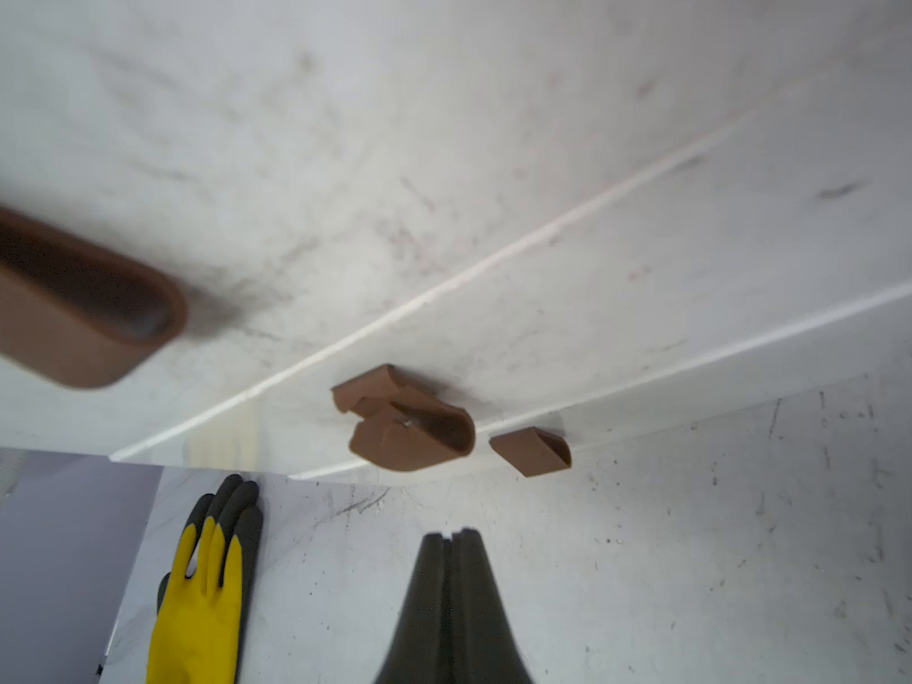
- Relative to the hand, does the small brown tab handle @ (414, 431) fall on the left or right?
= left
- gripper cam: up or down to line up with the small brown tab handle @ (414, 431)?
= up
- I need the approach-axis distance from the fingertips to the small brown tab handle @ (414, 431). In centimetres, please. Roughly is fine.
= 3
